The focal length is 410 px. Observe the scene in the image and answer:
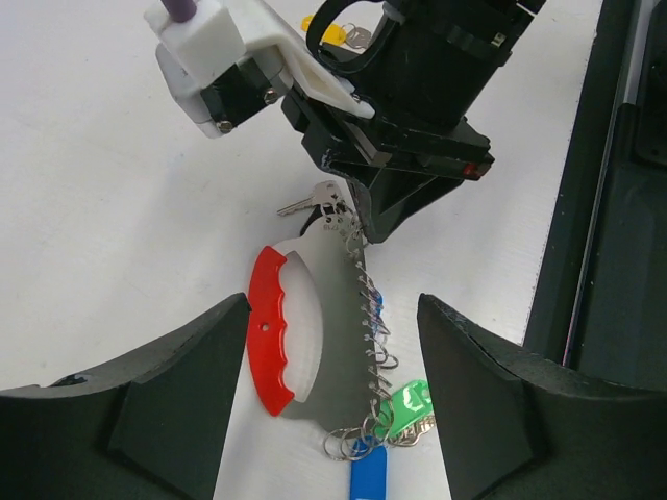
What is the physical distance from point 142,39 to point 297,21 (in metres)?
0.15

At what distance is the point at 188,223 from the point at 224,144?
0.08 metres

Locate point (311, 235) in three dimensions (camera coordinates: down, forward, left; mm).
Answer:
(-15, 301, 18)

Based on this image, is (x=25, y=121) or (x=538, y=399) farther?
(x=25, y=121)

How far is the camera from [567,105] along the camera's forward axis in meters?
0.36

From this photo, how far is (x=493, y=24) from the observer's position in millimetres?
156

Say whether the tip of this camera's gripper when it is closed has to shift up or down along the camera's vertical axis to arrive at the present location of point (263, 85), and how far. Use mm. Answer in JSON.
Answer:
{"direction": "up", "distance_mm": 77}

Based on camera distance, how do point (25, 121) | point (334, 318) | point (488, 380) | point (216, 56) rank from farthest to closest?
point (25, 121) > point (334, 318) > point (216, 56) > point (488, 380)

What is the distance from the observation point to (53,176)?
0.33m

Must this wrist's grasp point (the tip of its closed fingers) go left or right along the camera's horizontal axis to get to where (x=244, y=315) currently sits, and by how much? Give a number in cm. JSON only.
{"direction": "left", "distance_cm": 3.0}

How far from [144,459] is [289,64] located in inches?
4.94

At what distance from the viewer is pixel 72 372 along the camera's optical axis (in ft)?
0.90

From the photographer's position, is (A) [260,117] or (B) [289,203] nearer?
(B) [289,203]

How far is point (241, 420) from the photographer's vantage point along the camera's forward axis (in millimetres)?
266

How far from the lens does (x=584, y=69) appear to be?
1.242 ft

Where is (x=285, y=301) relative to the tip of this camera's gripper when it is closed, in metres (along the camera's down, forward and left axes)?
(0.015, 0.145, 0.035)

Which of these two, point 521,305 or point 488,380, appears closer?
point 488,380

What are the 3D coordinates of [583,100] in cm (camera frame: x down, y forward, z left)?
(-14.2, 36.8, -22.5)

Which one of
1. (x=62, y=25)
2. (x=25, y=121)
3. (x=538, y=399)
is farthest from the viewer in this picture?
(x=62, y=25)

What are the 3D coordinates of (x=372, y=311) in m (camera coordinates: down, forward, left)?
(0.039, 0.288, -0.026)

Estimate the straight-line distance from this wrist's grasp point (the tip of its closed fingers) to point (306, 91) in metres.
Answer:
0.08

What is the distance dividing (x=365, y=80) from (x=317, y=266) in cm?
14.9

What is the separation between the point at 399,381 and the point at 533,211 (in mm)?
173

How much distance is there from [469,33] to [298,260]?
19.0 centimetres

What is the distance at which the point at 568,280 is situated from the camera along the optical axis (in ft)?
1.01

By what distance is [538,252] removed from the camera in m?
0.31

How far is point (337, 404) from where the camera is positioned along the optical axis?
26.9 centimetres
